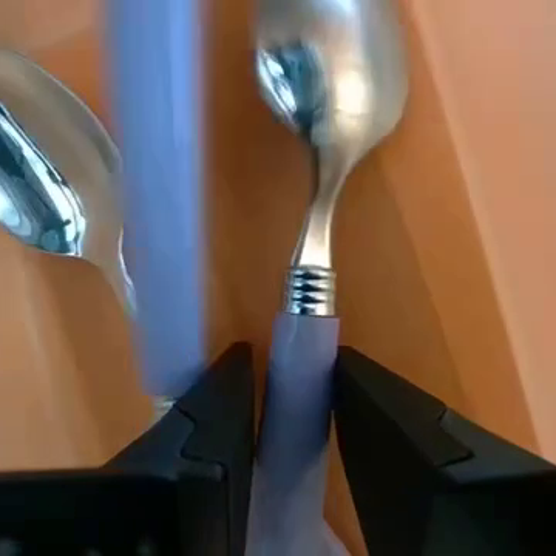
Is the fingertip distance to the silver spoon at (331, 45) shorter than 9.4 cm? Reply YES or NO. YES.
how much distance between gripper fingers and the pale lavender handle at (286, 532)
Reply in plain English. From the fingertips, the distance to the pale lavender handle at (286, 532) comes to 3.4 cm.
